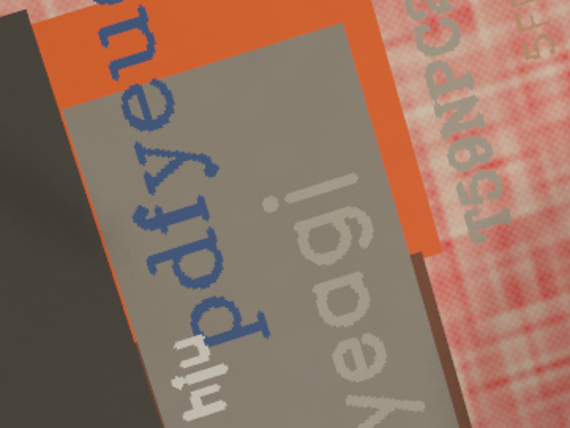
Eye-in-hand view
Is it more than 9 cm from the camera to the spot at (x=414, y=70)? yes
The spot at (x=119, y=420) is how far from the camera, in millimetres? 132 mm
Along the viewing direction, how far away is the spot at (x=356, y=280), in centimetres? 13.4 cm
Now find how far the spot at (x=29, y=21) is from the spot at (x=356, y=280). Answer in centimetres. 5.3 cm
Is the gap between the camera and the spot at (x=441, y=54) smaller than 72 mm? no
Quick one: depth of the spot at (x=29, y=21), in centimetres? 12.5 cm
